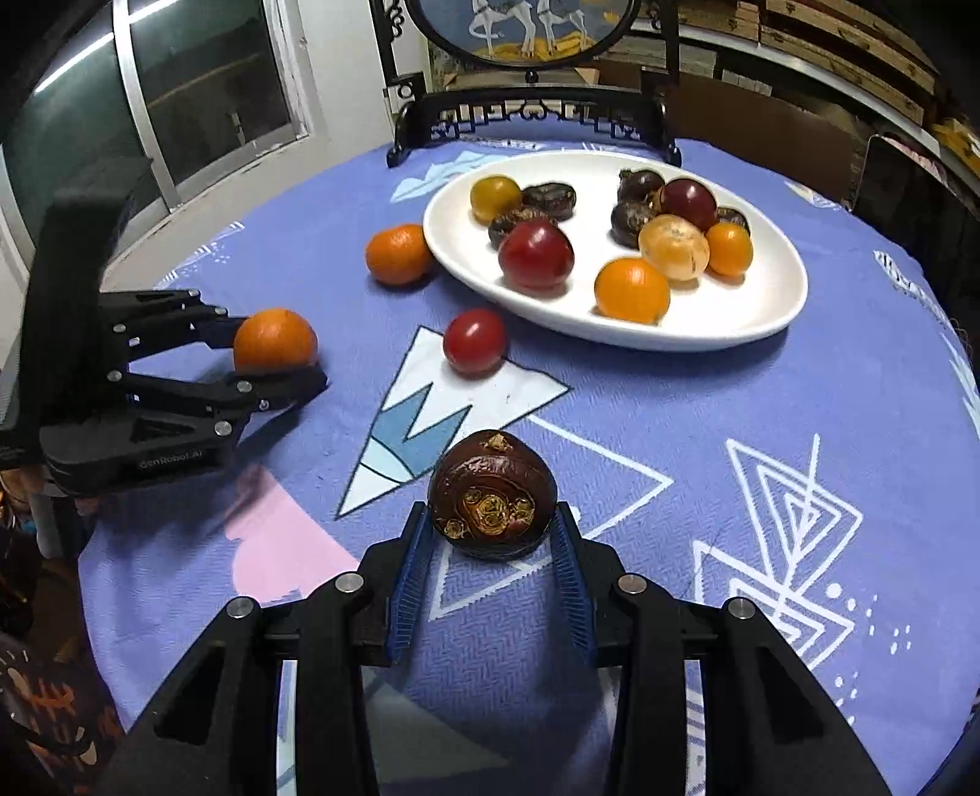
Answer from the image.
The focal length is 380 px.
Q: With y measured upward from the image's bottom edge, which of the red tomato @ (474,343) or the dark brown fruit @ (491,490) comes first when sorting by y ascending?
A. the dark brown fruit
B. the red tomato
A: A.
Q: With the camera turned upside down around its lens axis, which side of the orange @ (631,288) would the red tomato @ (474,343) be on, right or left?
A. left
B. right
A: B.
Q: Suppose the red tomato @ (474,343) and the orange @ (631,288) switched positions. On which side of the red tomato @ (474,343) would the orange @ (631,288) then be, right or left?
A. left
B. right
A: A.
